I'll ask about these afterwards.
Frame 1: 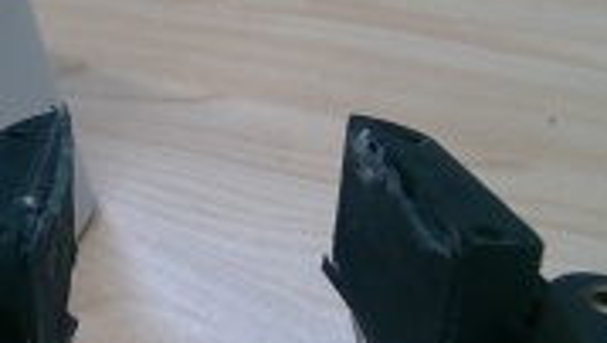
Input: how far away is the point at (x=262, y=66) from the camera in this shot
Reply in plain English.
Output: 30.8 centimeters.
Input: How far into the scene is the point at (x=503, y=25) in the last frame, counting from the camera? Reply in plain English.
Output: The depth is 31.7 centimeters.
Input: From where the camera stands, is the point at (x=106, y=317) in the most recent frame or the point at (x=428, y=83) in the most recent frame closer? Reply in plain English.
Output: the point at (x=106, y=317) in the most recent frame
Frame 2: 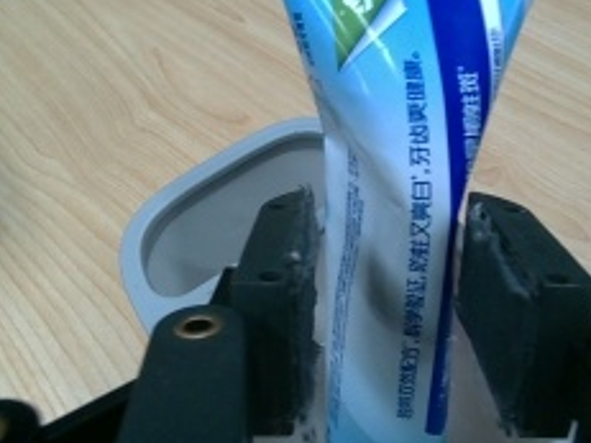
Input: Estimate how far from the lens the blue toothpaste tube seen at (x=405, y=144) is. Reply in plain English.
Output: It's about 8.2 centimeters away.
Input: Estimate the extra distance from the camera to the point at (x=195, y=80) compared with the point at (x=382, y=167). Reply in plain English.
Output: The point at (x=195, y=80) is 26.6 centimeters farther back.
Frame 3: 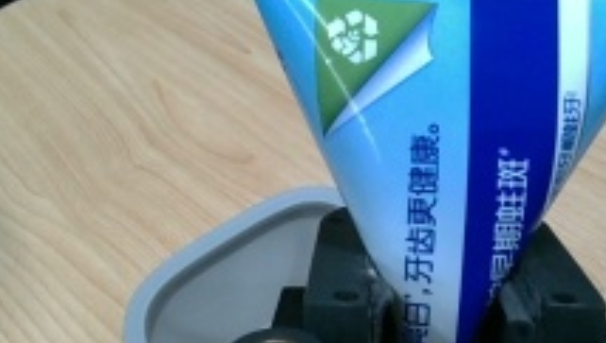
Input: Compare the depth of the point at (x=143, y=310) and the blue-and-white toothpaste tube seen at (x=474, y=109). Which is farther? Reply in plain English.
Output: The point at (x=143, y=310) sits farther back.
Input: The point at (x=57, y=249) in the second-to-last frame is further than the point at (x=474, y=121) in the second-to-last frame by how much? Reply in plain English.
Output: Around 21.3 centimeters deeper.
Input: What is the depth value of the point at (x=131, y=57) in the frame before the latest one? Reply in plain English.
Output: Around 37.1 centimeters.
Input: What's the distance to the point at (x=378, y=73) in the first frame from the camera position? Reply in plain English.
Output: 30.3 centimeters, roughly.
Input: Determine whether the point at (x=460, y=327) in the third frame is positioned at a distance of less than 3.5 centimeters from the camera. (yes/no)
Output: No.
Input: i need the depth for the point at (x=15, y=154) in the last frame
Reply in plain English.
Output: Estimated at 37.6 centimeters.
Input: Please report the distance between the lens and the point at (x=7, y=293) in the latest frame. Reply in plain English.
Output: 31.2 centimeters.
